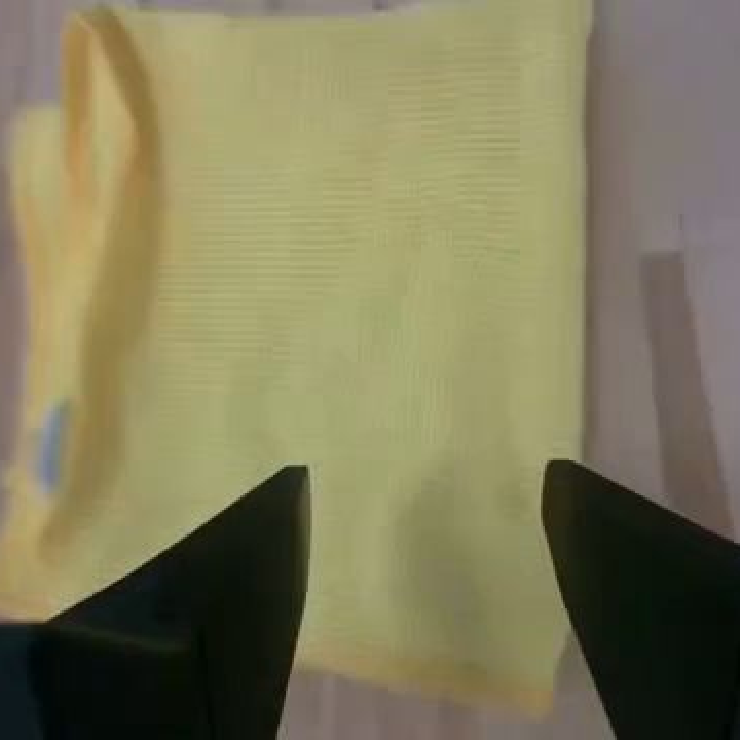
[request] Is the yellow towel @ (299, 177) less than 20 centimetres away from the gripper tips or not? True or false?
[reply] True
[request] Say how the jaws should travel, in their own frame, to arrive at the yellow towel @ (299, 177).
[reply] 2.6 centimetres left / 4.6 centimetres up / 7.2 centimetres forward
